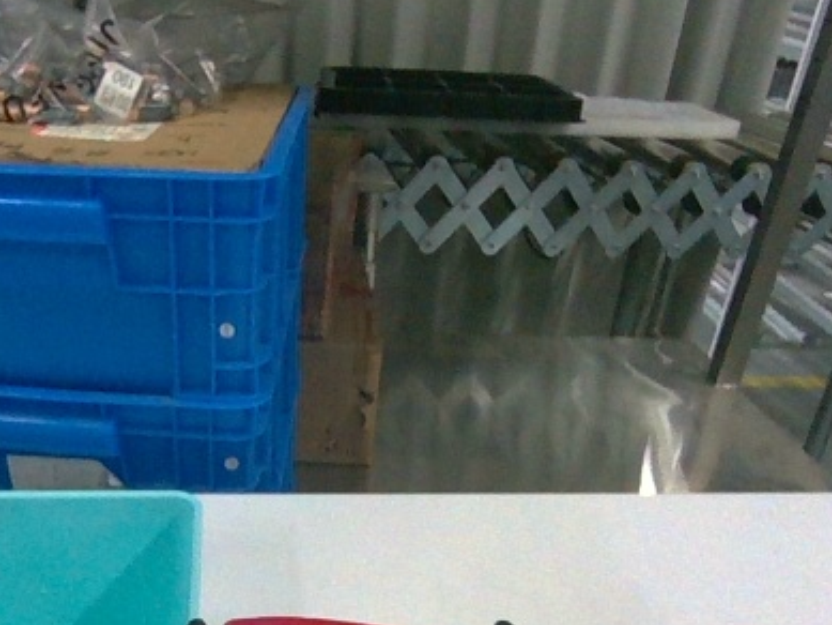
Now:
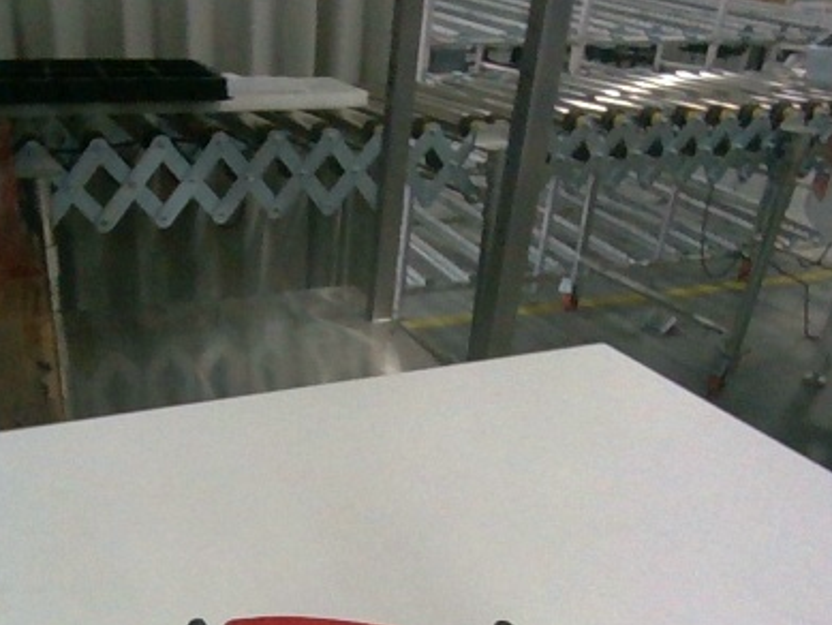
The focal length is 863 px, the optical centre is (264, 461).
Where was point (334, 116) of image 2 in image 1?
[696, 148]
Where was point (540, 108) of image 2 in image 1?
out of view
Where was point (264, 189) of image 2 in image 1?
[605, 224]
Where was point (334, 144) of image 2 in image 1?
[697, 181]
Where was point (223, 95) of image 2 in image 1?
[575, 117]
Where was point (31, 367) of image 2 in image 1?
[353, 395]
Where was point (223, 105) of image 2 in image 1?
[571, 129]
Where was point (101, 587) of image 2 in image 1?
out of view
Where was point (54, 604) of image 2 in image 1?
out of view
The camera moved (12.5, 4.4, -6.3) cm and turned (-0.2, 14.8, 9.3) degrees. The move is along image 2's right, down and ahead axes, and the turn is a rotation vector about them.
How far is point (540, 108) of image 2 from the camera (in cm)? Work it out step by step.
In image 1: out of view, so can't triangulate
Depth by eye ~ 106.3 cm
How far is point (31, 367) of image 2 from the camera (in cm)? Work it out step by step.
In image 1: (353, 395)
Lens distortion: small
Corrected for the turn = (353, 395) rotated by (0.2, -14.8, -9.3) degrees = (117, 396)
Parallax in x = 117 - 31 = 86 px
Pixels from centre = 117 - 264 = -147 px
Depth = (focal length * move right - pixels from centre * move ahead) / parallax = (863 * 12.5 - (-147) * (-6.3)) / 86 = (10787.5 - 926.1) / 86 = 9861.4 / 86 = 114.7 cm
